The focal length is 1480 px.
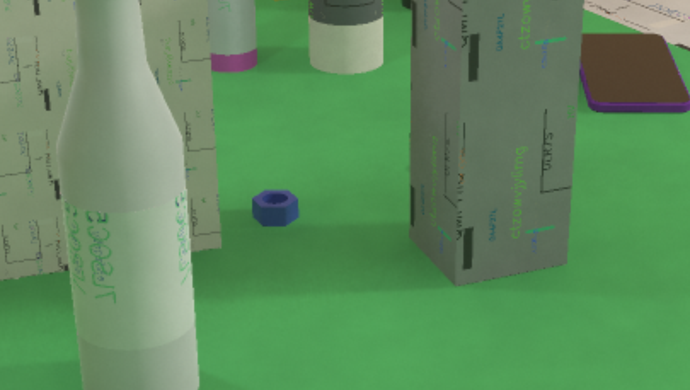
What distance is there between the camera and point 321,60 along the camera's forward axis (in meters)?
1.19

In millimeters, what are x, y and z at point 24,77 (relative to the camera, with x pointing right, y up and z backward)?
(-178, 65, -832)

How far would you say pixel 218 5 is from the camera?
1.17 meters

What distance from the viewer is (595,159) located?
3.373ft

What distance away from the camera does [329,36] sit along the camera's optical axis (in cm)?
117.4

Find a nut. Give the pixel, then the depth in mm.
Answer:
[275,208], 934 mm

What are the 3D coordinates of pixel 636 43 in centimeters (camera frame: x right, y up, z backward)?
(23.8, 12.4, -121.7)

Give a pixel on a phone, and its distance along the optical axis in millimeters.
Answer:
(631, 74), 1154 millimeters

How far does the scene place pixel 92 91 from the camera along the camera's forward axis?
68.4 centimetres

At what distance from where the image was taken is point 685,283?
2.838ft

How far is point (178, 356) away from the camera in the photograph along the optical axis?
0.74 meters

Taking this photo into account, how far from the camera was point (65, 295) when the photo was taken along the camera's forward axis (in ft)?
2.83
